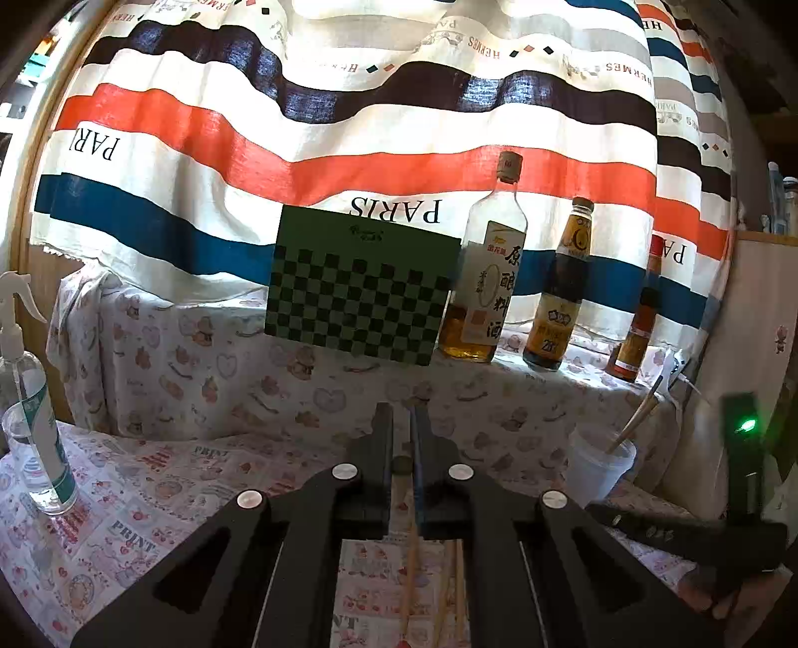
Measuring sideways from the white plastic cup, which edge of the frame, left or right, could a ruler reach in the shortest distance?
Answer:
right
If the white plastic cup were pushed to the left in the image, would it end up nearer the photo's centre?
Answer:
yes
